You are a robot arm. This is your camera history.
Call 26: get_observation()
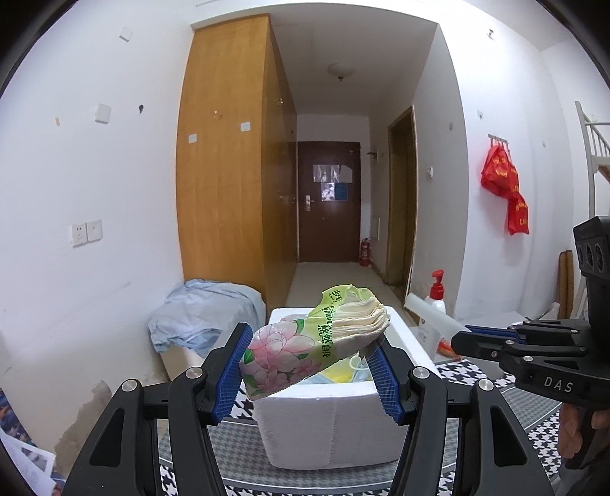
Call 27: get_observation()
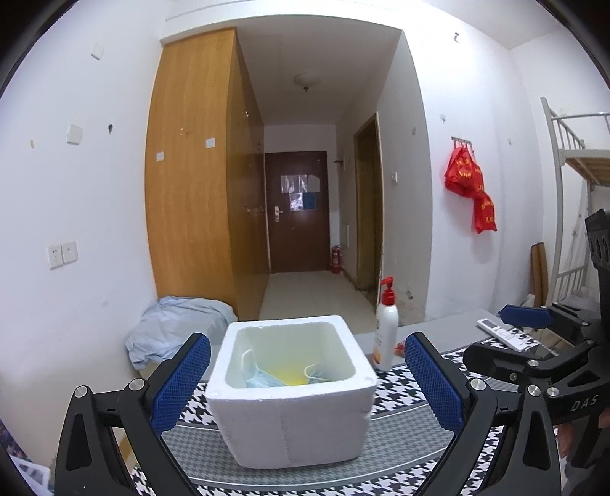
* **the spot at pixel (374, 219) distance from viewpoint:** 277 cm.
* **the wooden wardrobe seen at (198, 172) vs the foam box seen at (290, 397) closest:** The foam box.
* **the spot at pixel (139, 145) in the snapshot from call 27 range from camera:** 107 cm.
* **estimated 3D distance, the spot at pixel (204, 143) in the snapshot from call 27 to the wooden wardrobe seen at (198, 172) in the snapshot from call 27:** 19 cm.
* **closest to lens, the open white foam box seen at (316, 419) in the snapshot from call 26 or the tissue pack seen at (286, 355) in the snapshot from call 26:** The tissue pack.
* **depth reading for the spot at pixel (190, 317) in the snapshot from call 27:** 120 cm.
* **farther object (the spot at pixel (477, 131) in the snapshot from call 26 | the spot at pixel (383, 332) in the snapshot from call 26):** The spot at pixel (477, 131) in the snapshot from call 26.
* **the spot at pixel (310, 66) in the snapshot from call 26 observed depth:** 184 cm.
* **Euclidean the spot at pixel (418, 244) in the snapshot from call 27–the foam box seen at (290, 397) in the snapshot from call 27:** 159 cm.
